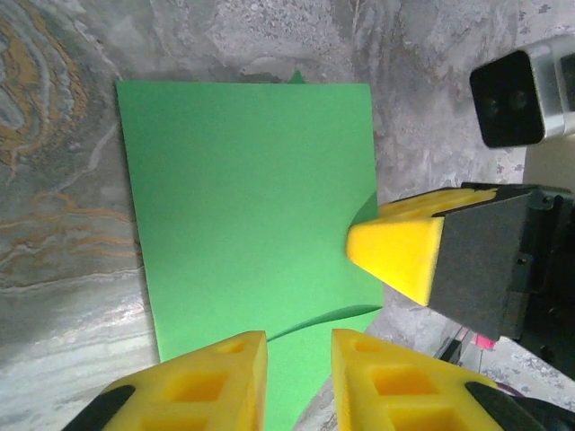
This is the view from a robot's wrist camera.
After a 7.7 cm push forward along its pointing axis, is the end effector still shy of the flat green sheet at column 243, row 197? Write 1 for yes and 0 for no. 0
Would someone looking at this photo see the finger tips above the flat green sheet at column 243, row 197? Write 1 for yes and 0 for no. 0
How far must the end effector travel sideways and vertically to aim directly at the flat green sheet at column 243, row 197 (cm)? left: 1.9 cm, up: 2.2 cm
